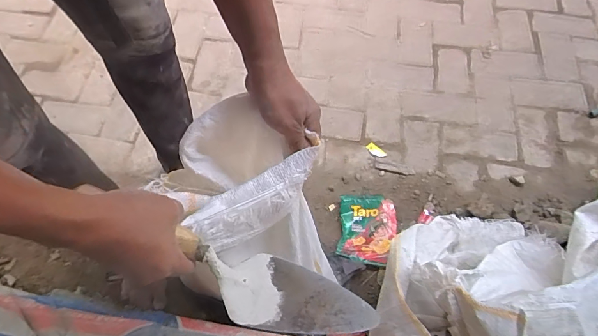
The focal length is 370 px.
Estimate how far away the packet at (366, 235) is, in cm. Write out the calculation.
Opposite edges: (373, 195), (373, 265)
Physical span ≈ 17.5 cm
Span in pixels = 265 - 195 = 70 px
Depth = focal length × physical span / span in pixels = 370 × 17.5 / 70 = 92.5 cm
